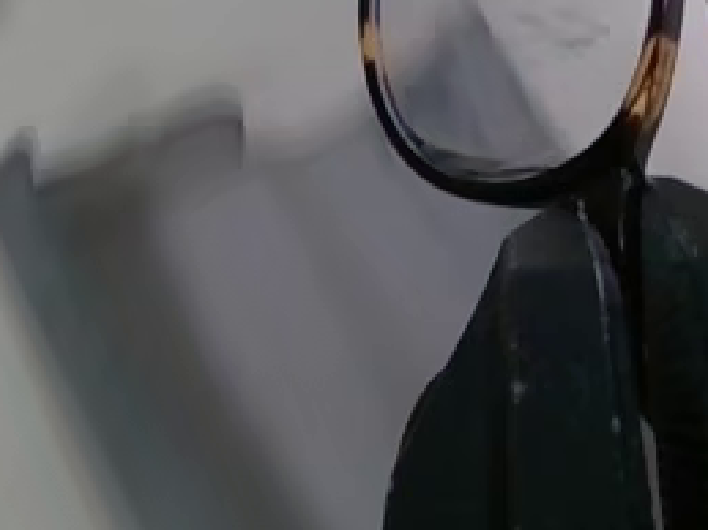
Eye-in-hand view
The estimated depth of point 578,249 from the camera is 0.080 meters.
In the comparison between point 110,405 and point 507,312, the closer to the camera is point 507,312.
Seen from the camera, of point 446,411 and point 359,271 the further one is point 359,271.
The z-distance from the camera to point 148,124 is 0.250 meters.
Point 195,228 lies at roughly 0.242 meters from the camera.
Taking depth into account, point 195,228 and point 578,249 are 0.169 meters apart.
